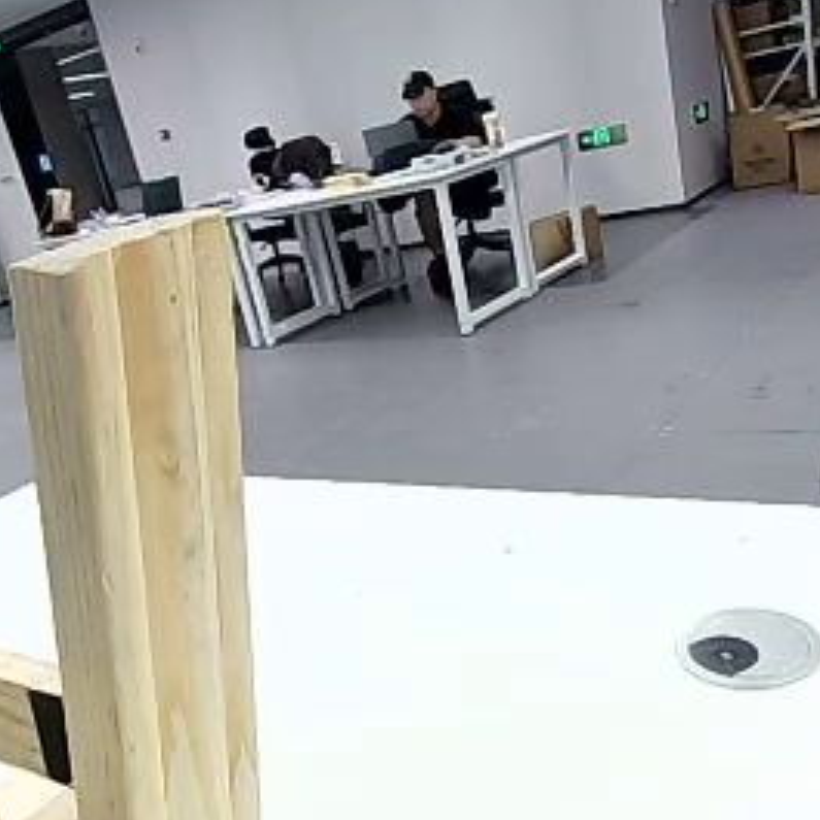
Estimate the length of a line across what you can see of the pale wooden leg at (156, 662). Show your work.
Actual span ≈ 3.6 cm
Opposite edges: (63, 670), (248, 655)
Apparent span = sqrt((248 - 63)^2 + (670 - 655)^2) = 186 px
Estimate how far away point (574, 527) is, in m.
0.54
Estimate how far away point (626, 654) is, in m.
0.41
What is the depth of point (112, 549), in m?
0.16
